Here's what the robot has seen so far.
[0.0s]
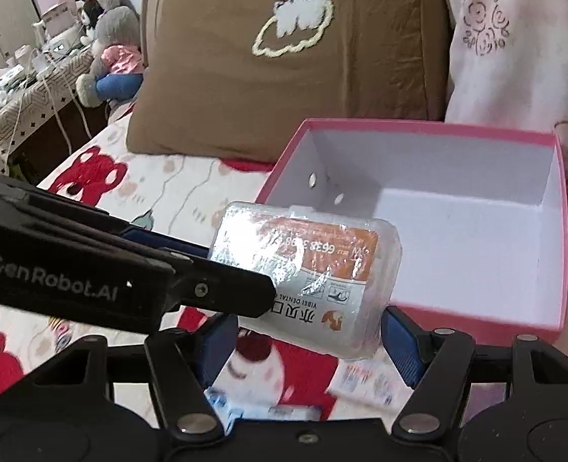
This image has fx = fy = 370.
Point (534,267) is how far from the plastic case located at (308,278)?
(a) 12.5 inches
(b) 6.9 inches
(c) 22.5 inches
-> a
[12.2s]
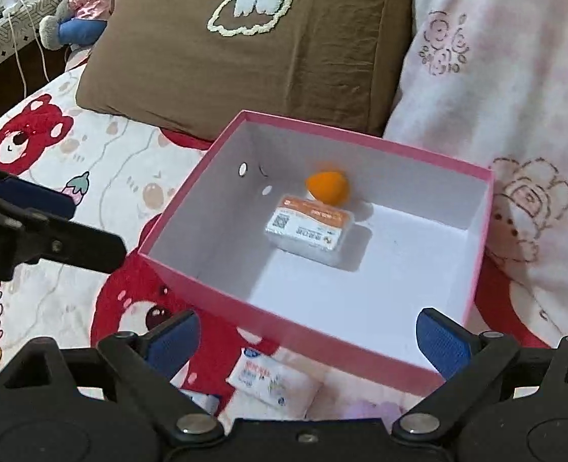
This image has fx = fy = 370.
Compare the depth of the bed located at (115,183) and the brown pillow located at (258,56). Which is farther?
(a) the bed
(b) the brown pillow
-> a
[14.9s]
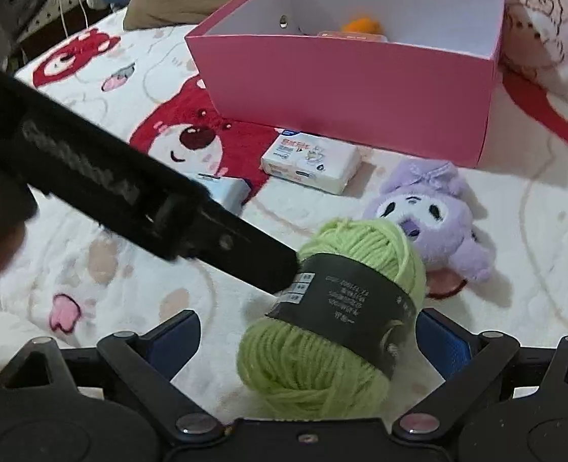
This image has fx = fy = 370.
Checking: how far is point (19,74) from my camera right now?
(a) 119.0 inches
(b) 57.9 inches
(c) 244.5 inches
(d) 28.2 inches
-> d
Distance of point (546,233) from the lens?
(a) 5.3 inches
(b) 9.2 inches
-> b
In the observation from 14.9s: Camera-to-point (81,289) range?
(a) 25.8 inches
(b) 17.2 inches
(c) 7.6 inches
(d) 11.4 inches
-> d
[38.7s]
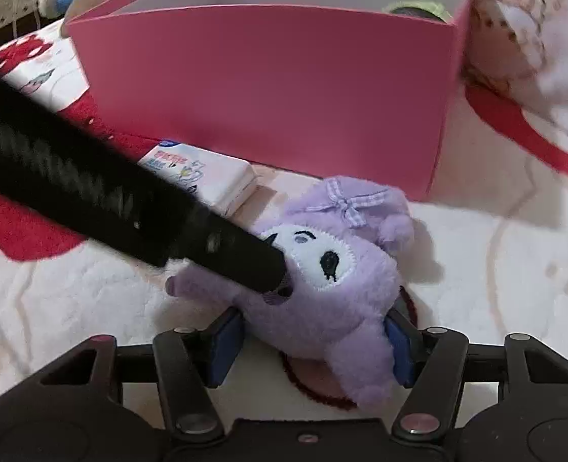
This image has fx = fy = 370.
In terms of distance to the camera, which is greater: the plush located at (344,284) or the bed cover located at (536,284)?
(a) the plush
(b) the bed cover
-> b
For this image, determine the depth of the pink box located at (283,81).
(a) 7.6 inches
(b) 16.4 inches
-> a
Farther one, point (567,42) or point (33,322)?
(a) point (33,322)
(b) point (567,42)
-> b
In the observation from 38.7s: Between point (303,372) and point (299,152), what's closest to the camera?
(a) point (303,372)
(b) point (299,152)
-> a
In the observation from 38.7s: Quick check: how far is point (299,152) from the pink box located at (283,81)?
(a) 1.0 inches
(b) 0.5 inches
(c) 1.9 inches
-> c
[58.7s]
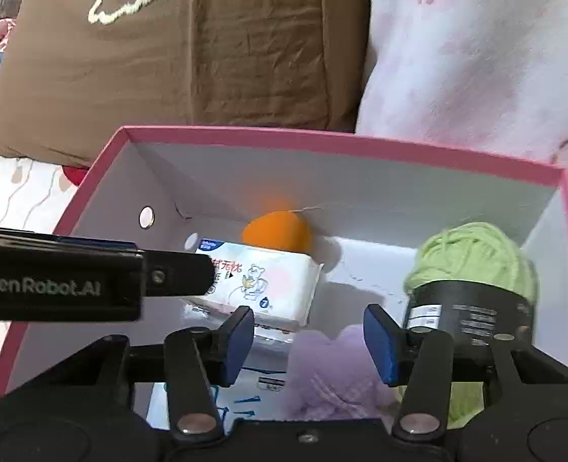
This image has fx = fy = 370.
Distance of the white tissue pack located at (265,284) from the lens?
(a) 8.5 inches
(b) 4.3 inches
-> a
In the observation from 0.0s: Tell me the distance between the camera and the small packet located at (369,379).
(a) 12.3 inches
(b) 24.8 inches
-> a
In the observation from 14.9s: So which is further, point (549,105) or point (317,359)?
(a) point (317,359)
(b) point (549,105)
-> b
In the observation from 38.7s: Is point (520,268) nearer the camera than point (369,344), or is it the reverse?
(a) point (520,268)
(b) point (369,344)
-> b
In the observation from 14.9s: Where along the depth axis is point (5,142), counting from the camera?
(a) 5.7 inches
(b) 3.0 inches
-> b
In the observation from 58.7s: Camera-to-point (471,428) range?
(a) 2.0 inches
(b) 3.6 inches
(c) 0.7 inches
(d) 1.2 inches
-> a
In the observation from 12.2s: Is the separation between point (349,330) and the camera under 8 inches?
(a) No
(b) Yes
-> a
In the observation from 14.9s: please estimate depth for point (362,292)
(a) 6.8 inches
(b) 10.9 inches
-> a
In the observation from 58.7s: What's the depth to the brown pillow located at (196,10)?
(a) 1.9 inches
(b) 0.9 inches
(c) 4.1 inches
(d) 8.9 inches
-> d
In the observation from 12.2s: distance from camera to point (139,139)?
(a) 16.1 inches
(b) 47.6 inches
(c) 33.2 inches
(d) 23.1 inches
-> d
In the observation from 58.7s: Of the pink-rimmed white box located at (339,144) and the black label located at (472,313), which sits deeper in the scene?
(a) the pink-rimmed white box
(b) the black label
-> a
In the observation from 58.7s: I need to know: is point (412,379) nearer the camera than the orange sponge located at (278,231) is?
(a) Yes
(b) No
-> a
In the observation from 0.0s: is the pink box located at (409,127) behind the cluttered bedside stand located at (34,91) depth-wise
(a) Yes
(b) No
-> b
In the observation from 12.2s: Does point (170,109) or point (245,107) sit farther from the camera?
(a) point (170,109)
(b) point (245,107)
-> a
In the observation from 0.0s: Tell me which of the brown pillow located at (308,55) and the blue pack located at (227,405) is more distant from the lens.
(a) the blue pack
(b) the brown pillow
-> b
